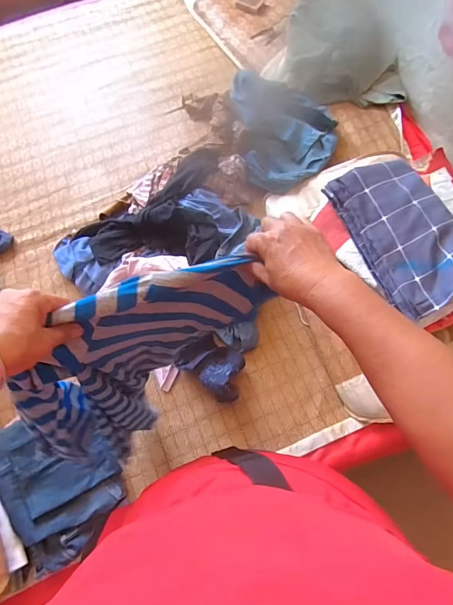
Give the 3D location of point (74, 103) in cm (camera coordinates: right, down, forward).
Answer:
(-48.3, -63.2, 125.4)

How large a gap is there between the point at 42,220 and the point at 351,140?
3.018 feet

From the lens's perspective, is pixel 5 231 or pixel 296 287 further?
pixel 5 231

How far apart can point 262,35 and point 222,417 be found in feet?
3.85

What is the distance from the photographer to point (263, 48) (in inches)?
48.96

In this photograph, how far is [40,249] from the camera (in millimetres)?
1079

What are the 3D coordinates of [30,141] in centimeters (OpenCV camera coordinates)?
(-60.2, -49.2, 120.7)

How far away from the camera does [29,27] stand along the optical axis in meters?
1.40

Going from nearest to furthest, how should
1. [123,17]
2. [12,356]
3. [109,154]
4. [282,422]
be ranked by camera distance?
[12,356], [282,422], [109,154], [123,17]

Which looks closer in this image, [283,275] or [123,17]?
[283,275]

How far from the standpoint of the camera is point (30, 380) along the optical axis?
44.8 cm

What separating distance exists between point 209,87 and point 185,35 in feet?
0.77

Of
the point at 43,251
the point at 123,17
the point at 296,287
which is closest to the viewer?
the point at 296,287

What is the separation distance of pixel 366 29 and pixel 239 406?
3.539 ft

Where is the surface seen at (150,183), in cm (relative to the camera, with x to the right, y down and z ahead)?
(-20.8, -32.4, 107.2)

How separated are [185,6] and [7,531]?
1.62 m

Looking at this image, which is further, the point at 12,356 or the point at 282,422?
the point at 282,422

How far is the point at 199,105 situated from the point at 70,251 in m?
0.60

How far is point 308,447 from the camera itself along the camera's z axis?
88.3 centimetres

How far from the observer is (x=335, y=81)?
1152 mm

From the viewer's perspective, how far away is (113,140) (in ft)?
3.96

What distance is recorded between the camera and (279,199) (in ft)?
3.52

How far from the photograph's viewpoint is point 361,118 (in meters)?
1.15
